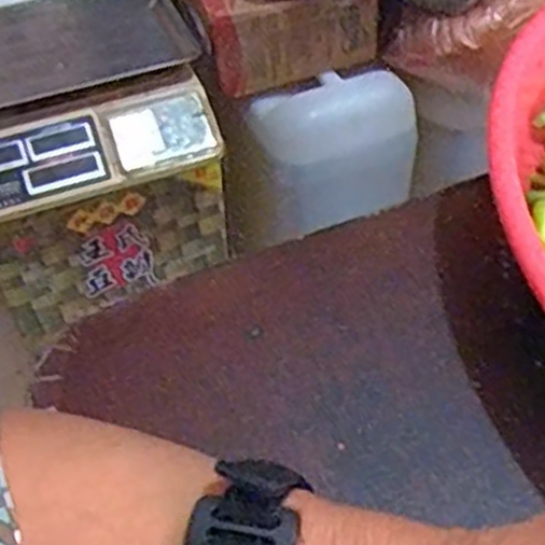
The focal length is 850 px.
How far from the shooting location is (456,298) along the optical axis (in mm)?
424

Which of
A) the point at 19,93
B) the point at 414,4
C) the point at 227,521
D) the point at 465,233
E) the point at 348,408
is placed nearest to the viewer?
the point at 227,521

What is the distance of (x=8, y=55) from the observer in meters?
1.028

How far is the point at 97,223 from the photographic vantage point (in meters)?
1.014

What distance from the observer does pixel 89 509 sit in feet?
0.965

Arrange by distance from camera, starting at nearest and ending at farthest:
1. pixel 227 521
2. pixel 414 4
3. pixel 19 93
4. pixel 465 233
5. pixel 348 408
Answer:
pixel 227 521
pixel 348 408
pixel 465 233
pixel 19 93
pixel 414 4

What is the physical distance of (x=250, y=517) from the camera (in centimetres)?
27.7

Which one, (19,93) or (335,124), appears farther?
(335,124)

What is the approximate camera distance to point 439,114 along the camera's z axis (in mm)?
1105

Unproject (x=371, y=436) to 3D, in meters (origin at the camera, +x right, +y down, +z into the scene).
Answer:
(0.045, 0.075, 0.387)

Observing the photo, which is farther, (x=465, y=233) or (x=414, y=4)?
(x=414, y=4)

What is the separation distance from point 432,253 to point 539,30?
152mm

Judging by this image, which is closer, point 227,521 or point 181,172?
point 227,521

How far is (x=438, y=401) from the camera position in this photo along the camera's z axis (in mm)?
394

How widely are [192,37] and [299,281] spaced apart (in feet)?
2.295

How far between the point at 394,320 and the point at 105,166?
1.942ft

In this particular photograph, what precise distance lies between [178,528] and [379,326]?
0.569 ft

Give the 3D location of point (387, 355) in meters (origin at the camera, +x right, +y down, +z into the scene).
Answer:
(0.056, 0.040, 0.413)

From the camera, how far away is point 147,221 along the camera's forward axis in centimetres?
104.4

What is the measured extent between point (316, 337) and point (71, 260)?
678 millimetres

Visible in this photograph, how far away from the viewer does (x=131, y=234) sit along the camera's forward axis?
1053mm

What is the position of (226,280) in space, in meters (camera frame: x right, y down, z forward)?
(-0.024, 0.004, 0.445)

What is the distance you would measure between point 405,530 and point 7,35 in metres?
0.906
